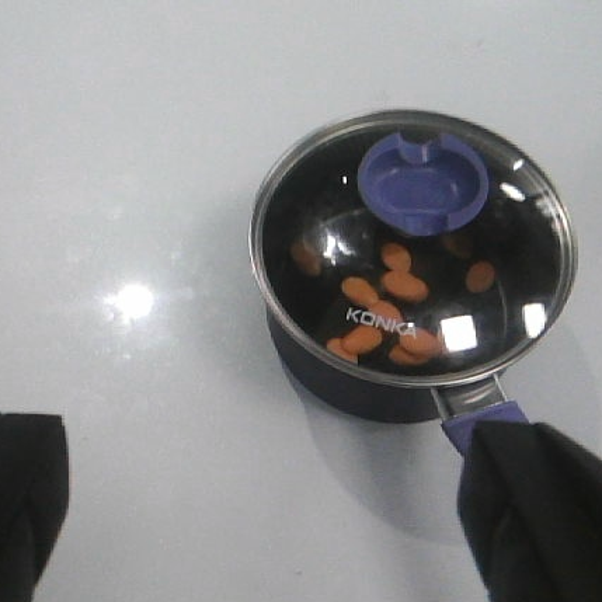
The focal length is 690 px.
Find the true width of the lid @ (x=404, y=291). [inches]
Around 6.7 inches, I'd say.
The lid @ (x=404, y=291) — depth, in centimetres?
Roughly 35.3 centimetres.
